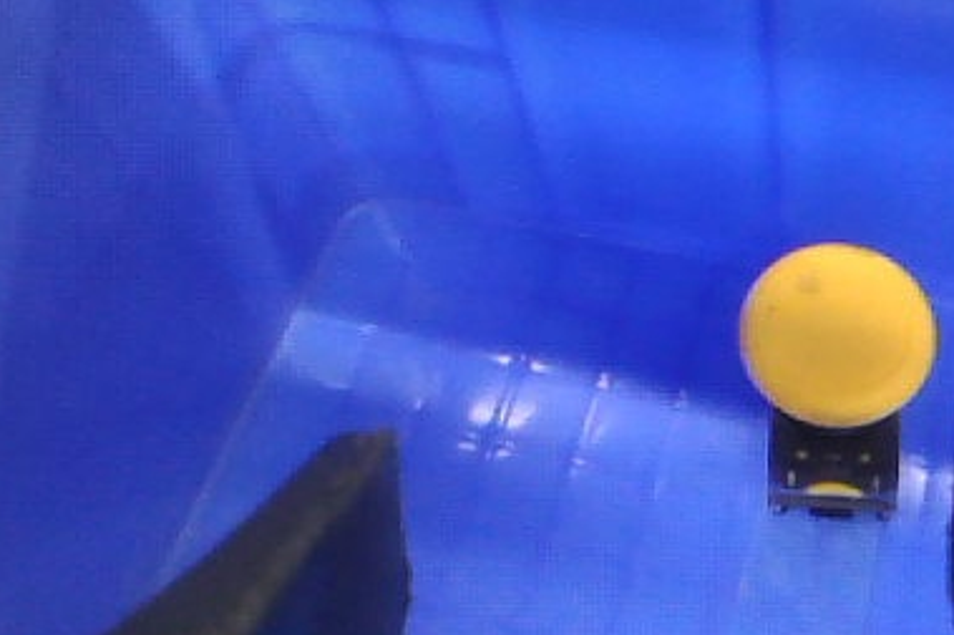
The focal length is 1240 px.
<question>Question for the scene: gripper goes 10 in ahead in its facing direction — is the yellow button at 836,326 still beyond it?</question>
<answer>no</answer>
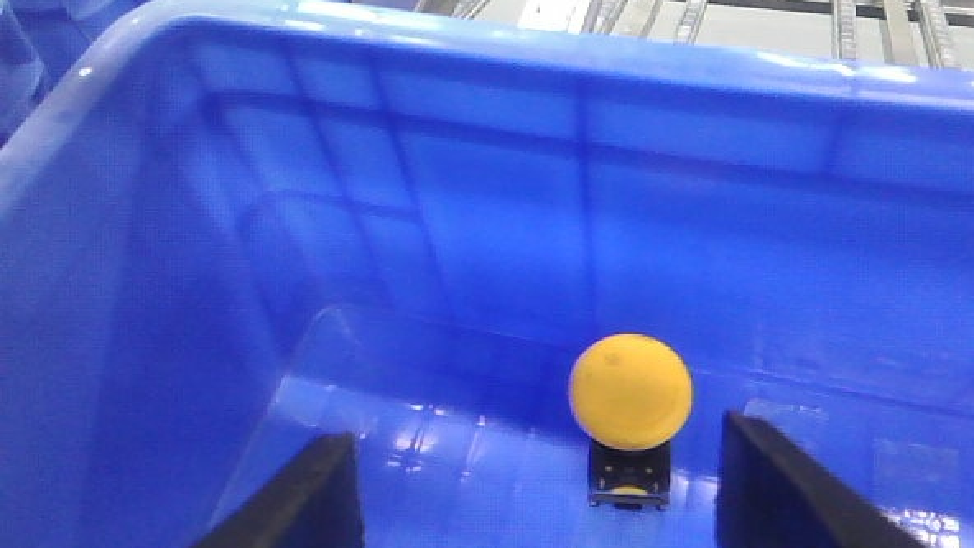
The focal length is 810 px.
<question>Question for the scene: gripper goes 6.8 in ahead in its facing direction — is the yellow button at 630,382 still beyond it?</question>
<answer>no</answer>
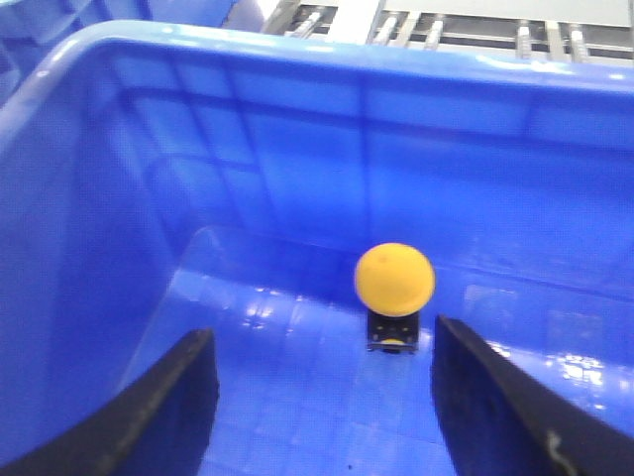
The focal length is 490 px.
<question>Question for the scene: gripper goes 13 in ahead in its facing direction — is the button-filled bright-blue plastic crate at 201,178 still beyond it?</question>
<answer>no</answer>
